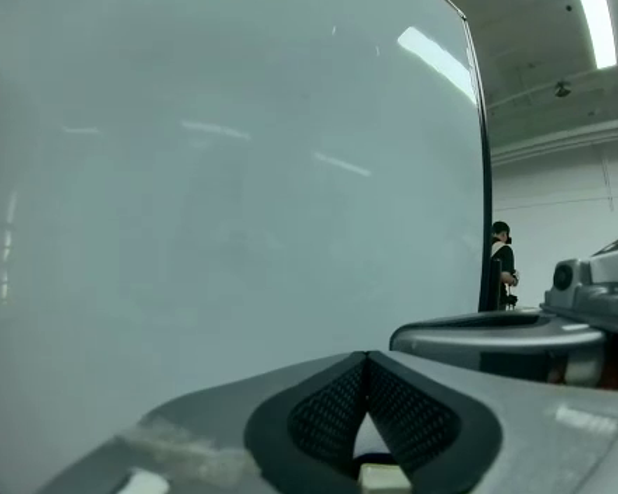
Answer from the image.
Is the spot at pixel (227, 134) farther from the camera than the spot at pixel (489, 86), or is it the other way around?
That would be the spot at pixel (489, 86).
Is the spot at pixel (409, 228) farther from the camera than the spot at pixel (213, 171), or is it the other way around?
That would be the spot at pixel (409, 228).
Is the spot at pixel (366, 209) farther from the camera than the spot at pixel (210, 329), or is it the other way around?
That would be the spot at pixel (366, 209).
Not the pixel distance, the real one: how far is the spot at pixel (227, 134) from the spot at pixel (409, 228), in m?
About 0.210 m.
